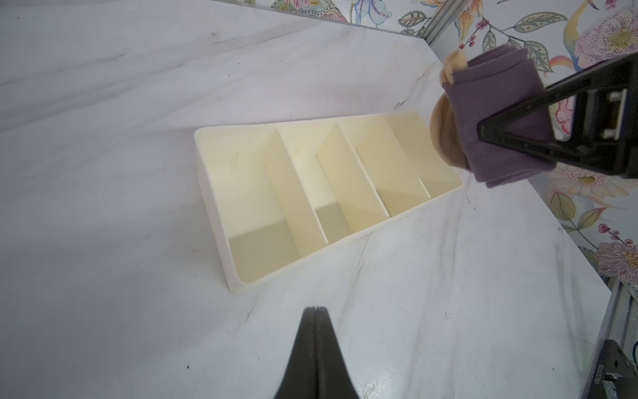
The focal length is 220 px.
The gripper-frame move from the fingertips to the fabric at pixel (499,80) is 14.4cm right, 8.4cm up and 12.8cm forward.
The in-plane displacement between the gripper axis and the cream divided tray at pixel (302,185) amounts to 1.0cm left and 1.1cm up.
Measured from the camera, the cream divided tray at pixel (302,185) is 18.8cm away.
